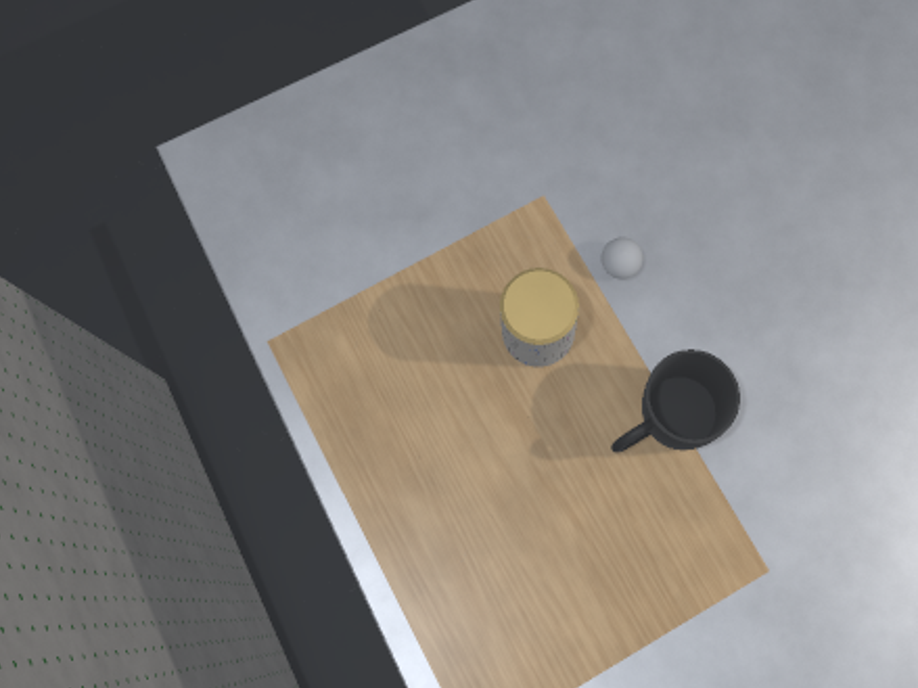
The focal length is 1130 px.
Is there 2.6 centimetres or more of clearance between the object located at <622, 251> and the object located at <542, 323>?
yes
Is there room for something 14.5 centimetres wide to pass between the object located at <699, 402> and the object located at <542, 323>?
no
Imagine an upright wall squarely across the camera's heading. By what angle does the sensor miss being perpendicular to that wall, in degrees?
13 deg
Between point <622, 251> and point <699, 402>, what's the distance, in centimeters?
16.9 centimetres
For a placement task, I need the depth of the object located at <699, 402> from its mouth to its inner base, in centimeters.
8.9 centimetres
